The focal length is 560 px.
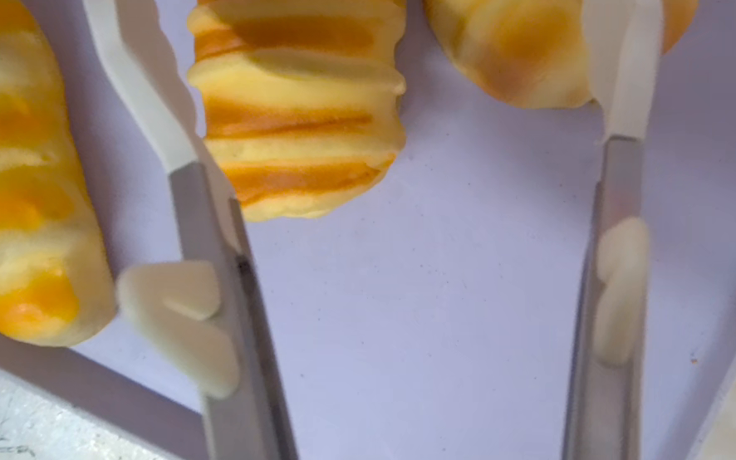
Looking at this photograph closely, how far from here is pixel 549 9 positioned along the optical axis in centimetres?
15.0

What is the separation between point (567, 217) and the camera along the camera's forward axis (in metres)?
0.195

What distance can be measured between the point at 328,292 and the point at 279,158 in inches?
2.21

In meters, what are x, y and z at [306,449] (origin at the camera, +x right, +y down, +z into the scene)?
(-0.021, 0.073, 0.209)

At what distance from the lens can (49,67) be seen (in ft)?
0.625

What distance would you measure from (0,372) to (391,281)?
5.28 inches

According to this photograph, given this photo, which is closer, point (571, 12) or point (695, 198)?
point (571, 12)

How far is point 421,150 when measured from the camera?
197 millimetres

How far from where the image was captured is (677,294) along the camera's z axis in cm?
19.2

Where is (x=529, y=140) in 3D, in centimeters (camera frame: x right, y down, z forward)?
(5.8, -3.0, 19.4)

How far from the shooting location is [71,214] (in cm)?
19.0

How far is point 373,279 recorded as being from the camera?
202 mm

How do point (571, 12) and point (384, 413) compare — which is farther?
point (384, 413)

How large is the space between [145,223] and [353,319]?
81 mm

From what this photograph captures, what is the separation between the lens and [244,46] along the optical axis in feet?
0.542

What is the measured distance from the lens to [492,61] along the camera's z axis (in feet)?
0.520

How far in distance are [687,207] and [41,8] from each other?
23.9 centimetres

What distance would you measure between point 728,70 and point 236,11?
16.9cm

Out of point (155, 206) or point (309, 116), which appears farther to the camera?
point (155, 206)

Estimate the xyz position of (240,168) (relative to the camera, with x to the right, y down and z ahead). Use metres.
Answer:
(-0.038, -0.018, 0.174)

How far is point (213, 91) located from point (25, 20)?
0.223 ft
